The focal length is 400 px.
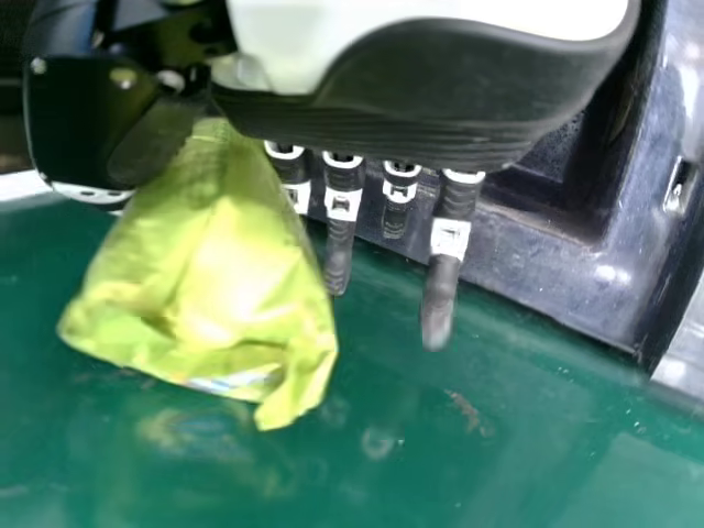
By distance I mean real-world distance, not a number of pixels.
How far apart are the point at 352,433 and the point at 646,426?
0.376 ft

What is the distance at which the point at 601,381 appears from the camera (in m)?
0.147

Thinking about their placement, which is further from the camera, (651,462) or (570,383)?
(570,383)

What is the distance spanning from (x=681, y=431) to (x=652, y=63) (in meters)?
0.166

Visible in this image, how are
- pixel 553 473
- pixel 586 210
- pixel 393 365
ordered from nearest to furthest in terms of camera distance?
pixel 553 473 < pixel 393 365 < pixel 586 210

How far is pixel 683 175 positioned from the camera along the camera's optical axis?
0.492 ft

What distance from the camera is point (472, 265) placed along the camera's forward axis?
20.8cm

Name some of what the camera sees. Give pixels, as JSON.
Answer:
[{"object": "green biscuit packet", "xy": [209, 263]}]

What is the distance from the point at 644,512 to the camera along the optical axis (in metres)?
0.081

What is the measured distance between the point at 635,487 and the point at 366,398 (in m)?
0.091

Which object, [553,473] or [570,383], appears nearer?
[553,473]

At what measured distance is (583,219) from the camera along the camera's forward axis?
0.191 metres

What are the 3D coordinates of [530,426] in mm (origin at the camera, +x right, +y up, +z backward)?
(54, -62, -117)

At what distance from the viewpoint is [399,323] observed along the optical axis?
6.56 inches

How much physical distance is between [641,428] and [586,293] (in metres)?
0.076

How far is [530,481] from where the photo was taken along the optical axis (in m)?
0.093

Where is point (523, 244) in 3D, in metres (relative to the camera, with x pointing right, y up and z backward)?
(0.079, -0.003, -0.194)

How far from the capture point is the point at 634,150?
161mm
